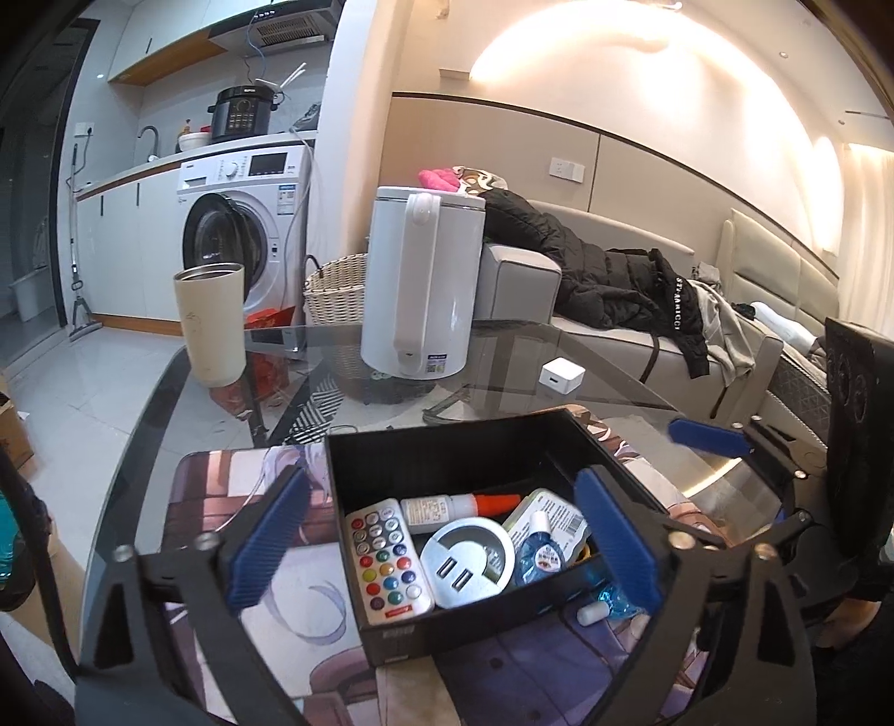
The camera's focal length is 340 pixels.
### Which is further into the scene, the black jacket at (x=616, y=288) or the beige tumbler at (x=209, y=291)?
the black jacket

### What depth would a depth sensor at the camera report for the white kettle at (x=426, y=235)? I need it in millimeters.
291 mm

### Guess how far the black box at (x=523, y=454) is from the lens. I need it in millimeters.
255 mm

